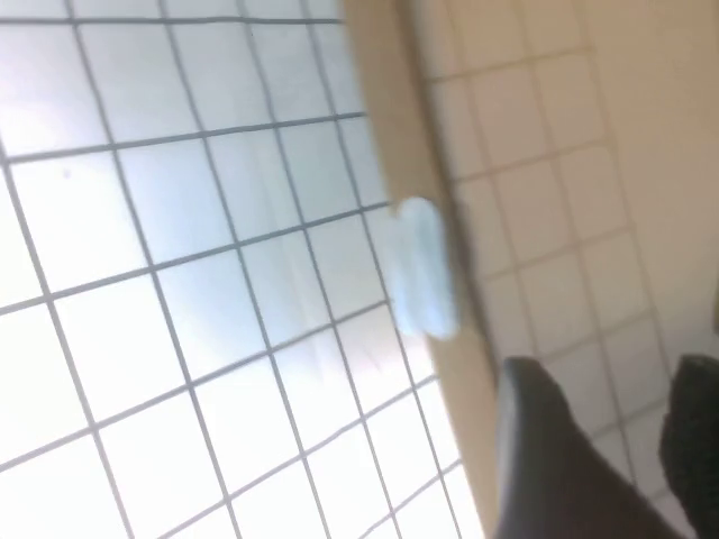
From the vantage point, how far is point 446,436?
14.39 inches

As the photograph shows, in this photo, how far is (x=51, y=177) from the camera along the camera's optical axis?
0.25 metres

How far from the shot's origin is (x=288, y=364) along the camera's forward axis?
30.5 centimetres

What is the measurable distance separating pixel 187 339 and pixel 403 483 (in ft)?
0.45

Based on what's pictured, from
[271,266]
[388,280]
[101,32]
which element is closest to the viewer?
[101,32]

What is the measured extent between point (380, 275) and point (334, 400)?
7.1 centimetres

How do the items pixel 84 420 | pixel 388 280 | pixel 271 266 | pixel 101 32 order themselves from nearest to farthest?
pixel 84 420, pixel 101 32, pixel 271 266, pixel 388 280

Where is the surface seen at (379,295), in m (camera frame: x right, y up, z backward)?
(0.015, -0.010, -0.349)

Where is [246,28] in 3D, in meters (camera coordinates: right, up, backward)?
(-0.049, 0.116, -0.319)

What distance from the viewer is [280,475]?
0.959 feet

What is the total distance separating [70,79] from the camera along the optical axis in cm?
26.0

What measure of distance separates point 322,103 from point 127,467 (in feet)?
0.64

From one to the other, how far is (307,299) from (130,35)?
0.14 m

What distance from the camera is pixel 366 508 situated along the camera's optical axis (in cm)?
32.1

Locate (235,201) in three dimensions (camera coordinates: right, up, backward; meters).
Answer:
(-0.051, 0.034, -0.300)

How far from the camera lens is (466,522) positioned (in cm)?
36.5

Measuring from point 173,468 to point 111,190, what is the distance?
11.0cm

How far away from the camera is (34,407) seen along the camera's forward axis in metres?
0.23

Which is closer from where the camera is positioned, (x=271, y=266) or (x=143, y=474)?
(x=143, y=474)

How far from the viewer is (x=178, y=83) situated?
290 millimetres

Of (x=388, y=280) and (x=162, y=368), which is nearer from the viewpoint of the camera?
(x=162, y=368)

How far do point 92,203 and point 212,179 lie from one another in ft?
0.18

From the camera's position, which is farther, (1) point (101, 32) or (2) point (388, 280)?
(2) point (388, 280)
